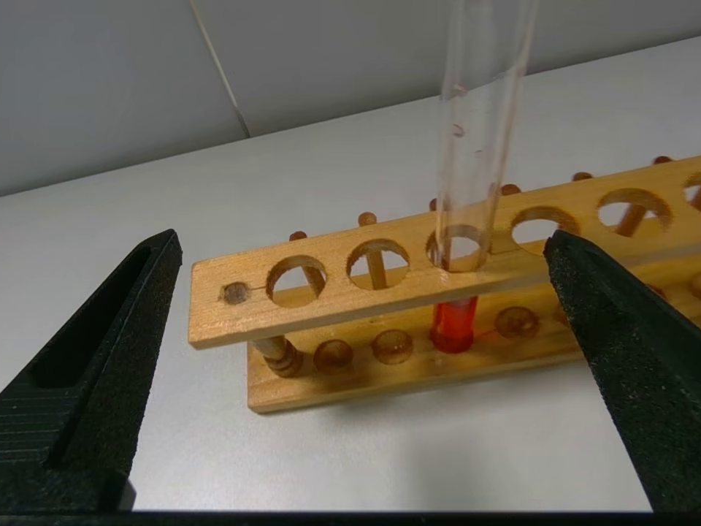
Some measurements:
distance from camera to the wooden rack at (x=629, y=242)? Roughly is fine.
6 in
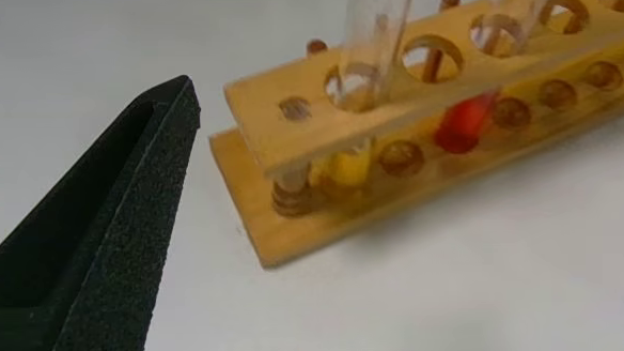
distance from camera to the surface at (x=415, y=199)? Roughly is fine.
12 in
